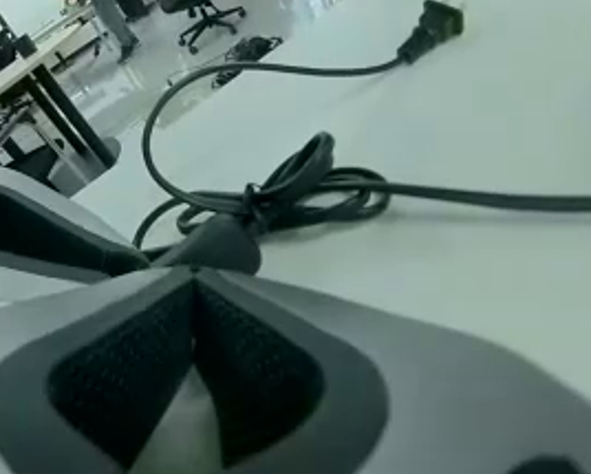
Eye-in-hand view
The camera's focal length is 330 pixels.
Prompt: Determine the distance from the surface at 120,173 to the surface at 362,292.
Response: It comes to 17.8 centimetres.

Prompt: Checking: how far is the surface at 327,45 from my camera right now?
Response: Looks like 22.4 centimetres.

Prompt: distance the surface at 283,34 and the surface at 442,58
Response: About 209.1 centimetres apart.

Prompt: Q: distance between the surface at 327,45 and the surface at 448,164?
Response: About 14.3 centimetres apart.

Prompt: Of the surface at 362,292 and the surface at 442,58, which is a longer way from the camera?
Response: I think the surface at 442,58.

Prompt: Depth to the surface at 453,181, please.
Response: Its depth is about 13.5 centimetres.

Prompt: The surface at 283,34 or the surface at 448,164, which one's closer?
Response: Looks like the surface at 448,164.

